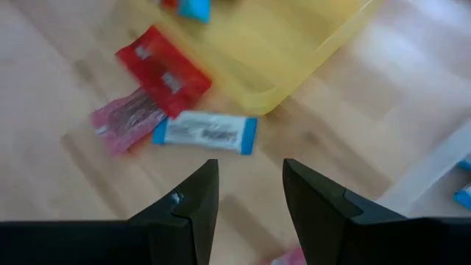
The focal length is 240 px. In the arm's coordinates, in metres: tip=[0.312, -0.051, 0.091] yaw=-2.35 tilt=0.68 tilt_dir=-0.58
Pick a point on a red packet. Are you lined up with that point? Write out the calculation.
Red packet: pixel (175, 84)
Spot straight below the gripper: (266, 188)
Gap right in the image: about -0.080 m
Gap up in the image: about 0.094 m
Image right, in the arm's axes = (cos(yaw), sin(yaw)) = (cos(-2.35), sin(-2.35)) = (-0.703, -0.711)
Image up, in the arm's axes = (-sin(yaw), cos(yaw)) = (0.711, -0.703)
Move = gap right * image right + gap up * image up = -0.080 * (-0.703, -0.711) + 0.094 * (0.711, -0.703) = (0.123, -0.009) m
Goal = tip + move = (0.312, -0.051) + (0.123, -0.009) = (0.435, -0.060) m
Distance to move = sqrt(0.123^2 + (-0.009)^2) = 0.123 m
Lined up (within 0.02 m)? 0.123 >= 0.02, so no
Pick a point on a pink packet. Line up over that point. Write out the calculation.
Pink packet: pixel (125, 121)
Spot straight below the gripper: (266, 188)
Gap right in the image: about -0.128 m
Gap up in the image: about 0.062 m
Image right, in the arm's axes = (cos(yaw), sin(yaw)) = (cos(-2.35), sin(-2.35)) = (-0.703, -0.711)
Image up, in the arm's axes = (-sin(yaw), cos(yaw)) = (0.711, -0.703)
Move = gap right * image right + gap up * image up = -0.128 * (-0.703, -0.711) + 0.062 * (0.711, -0.703) = (0.134, 0.047) m
Goal = tip + move = (0.312, -0.051) + (0.134, 0.047) = (0.446, -0.004) m
Distance to move = sqrt(0.134^2 + 0.047^2) = 0.142 m
Lined up before the move (within 0.02 m)? 0.142 >= 0.02, so no
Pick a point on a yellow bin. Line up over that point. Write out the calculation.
Yellow bin: pixel (267, 40)
Spot straight below the gripper: (266, 188)
Gap right in the image: about 0.007 m
Gap up in the image: about 0.148 m
Image right, in the arm's axes = (cos(yaw), sin(yaw)) = (cos(-2.35), sin(-2.35)) = (-0.703, -0.711)
Image up, in the arm's axes = (-sin(yaw), cos(yaw)) = (0.711, -0.703)
Move = gap right * image right + gap up * image up = 0.007 * (-0.703, -0.711) + 0.148 * (0.711, -0.703) = (0.100, -0.109) m
Goal = tip + move = (0.312, -0.051) + (0.100, -0.109) = (0.412, -0.160) m
Distance to move = sqrt(0.100^2 + (-0.109)^2) = 0.148 m
Lined up before the move (within 0.02 m)? 0.148 >= 0.02, so no
